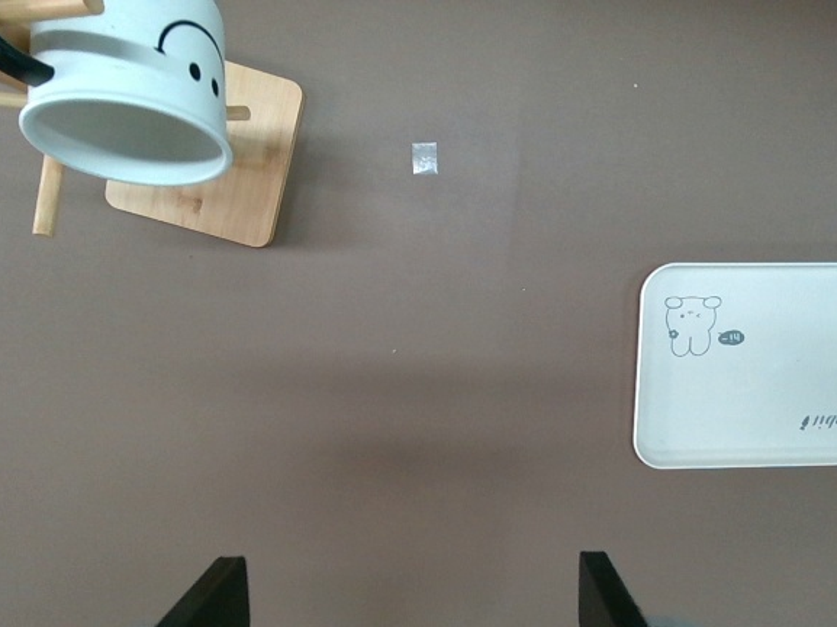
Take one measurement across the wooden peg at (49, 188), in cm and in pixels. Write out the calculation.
Physical size ≈ 4.3 cm
Edges: (43, 235), (53, 160)
Apparent size = √((53 − 43)² + (235 − 160)²) = 76 px
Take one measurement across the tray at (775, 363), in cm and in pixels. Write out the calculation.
Physical size ≈ 21.7 cm
Edges: (772, 265), (774, 465)
Apparent size = √((774 − 772)² + (465 − 265)²) = 200 px
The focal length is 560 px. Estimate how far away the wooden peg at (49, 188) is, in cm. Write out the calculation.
Depth = focal length × physical size ÷ apparent size = 560 × 4.3 ÷ 76 = 31.7 cm
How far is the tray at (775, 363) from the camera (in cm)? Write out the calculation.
Depth = focal length × physical size ÷ apparent size = 560 × 21.7 ÷ 200 = 60.8 cm
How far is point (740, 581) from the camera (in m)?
0.634
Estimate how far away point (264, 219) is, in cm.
54.3
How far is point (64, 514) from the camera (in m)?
0.595
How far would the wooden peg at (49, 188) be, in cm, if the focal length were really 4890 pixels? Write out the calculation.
Depth = focal length × physical size ÷ apparent size = 4890 × 4.3 ÷ 76 = 276.7 cm
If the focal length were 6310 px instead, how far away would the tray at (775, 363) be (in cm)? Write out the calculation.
Depth = focal length × physical size ÷ apparent size = 6310 × 21.7 ÷ 200 = 684.6 cm
